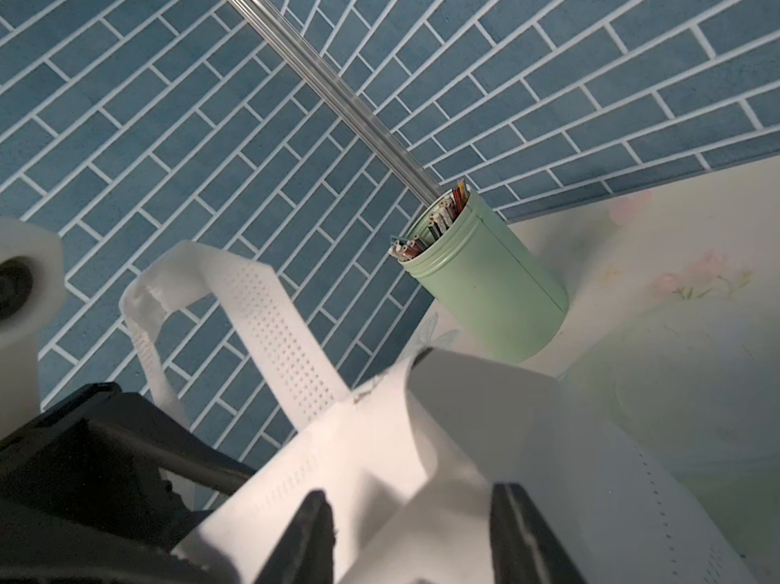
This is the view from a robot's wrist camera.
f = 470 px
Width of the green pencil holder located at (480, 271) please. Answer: About 9.9 cm across.
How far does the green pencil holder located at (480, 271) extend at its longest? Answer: close to 15.8 cm
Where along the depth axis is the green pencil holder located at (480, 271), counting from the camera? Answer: It's 46.2 cm away.
